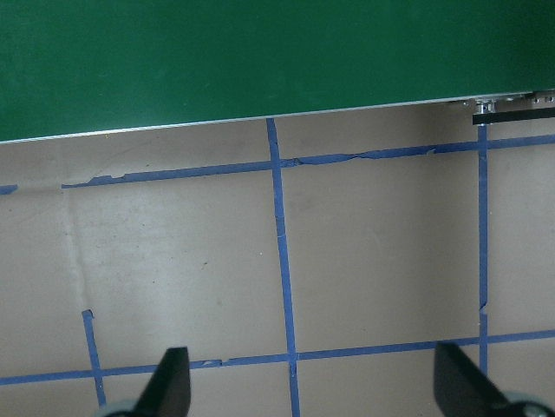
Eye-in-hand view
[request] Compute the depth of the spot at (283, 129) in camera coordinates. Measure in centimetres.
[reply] 45.7 cm
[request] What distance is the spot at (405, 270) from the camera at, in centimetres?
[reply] 48.6 cm
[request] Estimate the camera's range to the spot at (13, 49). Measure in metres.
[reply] 0.370 m
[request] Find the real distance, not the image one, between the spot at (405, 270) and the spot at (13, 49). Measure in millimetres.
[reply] 472 mm
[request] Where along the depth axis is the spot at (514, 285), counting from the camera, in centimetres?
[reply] 49.0 cm
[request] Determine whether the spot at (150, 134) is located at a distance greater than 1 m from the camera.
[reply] no
